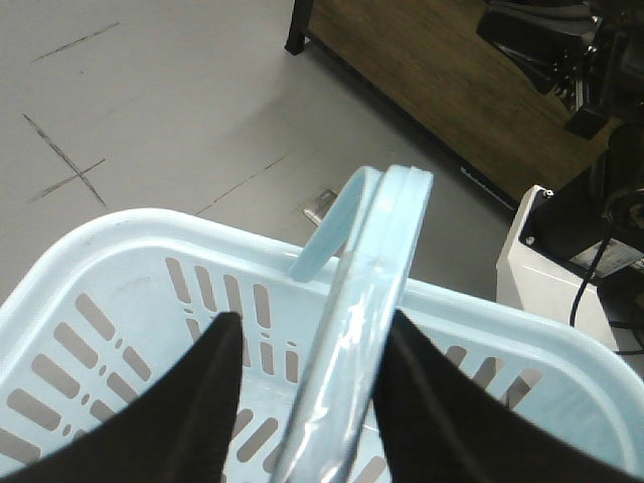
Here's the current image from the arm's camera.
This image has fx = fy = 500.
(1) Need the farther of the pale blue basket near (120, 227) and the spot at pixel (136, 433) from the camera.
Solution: Looks like the pale blue basket near (120, 227).
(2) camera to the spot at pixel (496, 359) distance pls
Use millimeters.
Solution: 240 mm, roughly.
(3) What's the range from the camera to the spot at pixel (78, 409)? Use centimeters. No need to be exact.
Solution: Somewhere near 27 cm.
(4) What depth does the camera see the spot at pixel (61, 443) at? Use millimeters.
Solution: About 261 mm from the camera.
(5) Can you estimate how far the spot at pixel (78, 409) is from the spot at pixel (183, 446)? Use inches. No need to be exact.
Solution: About 9 in.
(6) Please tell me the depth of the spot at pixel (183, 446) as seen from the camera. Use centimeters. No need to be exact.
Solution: 7 cm or so.
